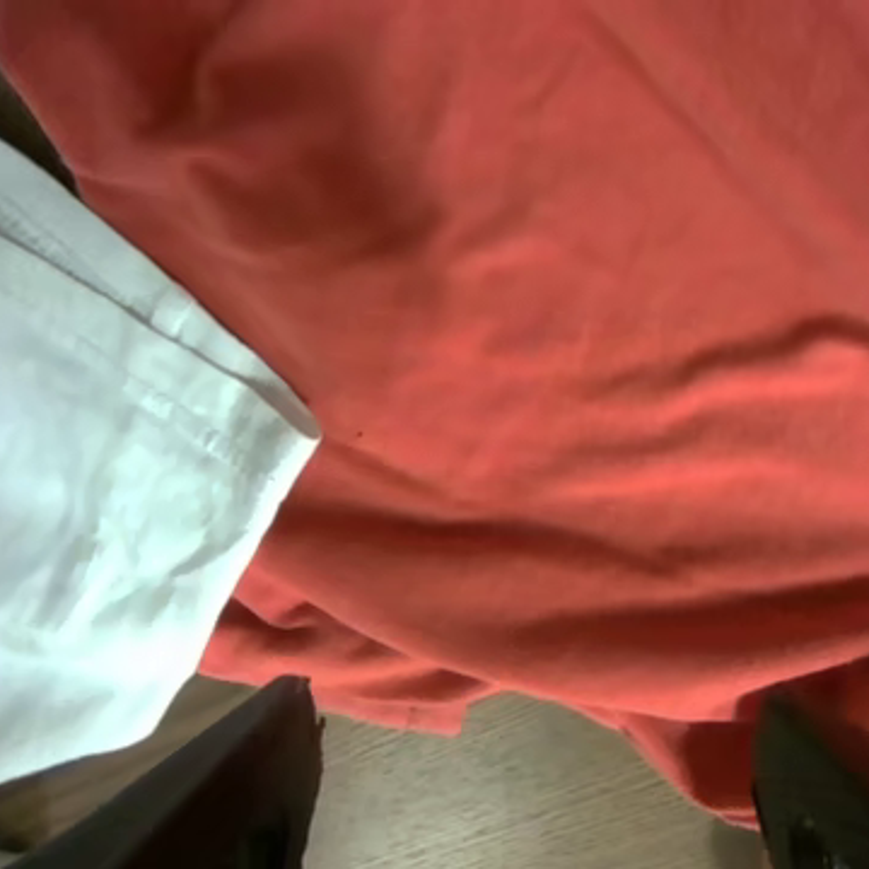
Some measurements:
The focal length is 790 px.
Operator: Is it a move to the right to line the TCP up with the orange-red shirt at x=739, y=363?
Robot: Yes
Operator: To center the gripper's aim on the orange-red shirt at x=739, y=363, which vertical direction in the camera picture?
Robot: Up
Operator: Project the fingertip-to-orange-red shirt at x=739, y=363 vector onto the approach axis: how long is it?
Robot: 93 mm
